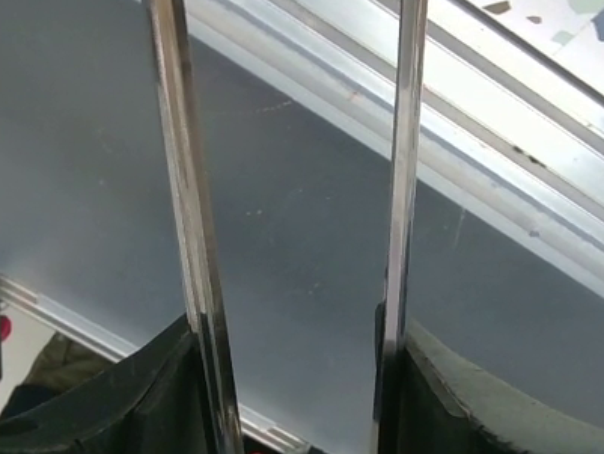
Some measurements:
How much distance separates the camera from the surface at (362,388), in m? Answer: It's about 0.507 meters away.
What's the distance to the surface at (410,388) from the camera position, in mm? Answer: I'd say 103 millimeters.
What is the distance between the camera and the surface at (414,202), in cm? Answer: Looks like 32.1 centimeters.
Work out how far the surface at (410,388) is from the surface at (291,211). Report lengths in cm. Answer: They're about 26.7 centimeters apart.
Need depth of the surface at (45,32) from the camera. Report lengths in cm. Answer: Roughly 32.8 centimeters from the viewpoint.
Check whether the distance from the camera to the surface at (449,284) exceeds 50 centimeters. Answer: No.
